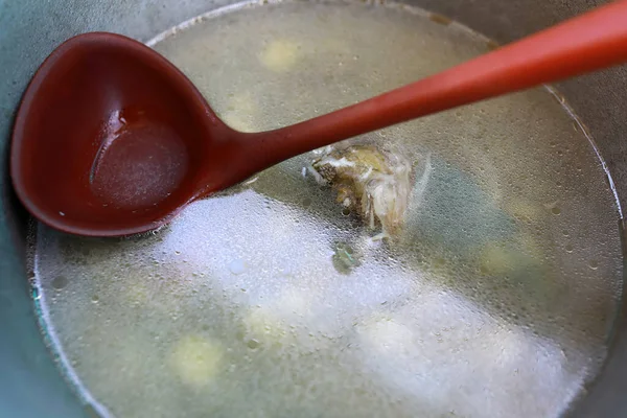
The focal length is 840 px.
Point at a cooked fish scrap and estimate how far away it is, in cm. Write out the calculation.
Pixel: (368, 183)
Opposite edges: (325, 152), (405, 209)
Apparent size = sqrt((405 - 325)^2 + (209 - 152)^2) = 98 px
Actual size ≈ 4.3 cm
Depth = focal length * actual size / apparent size = 840 * 4.3 / 98 = 36.9 cm
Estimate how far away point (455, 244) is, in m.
0.357
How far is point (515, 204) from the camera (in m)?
0.368
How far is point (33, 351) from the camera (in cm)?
33.5
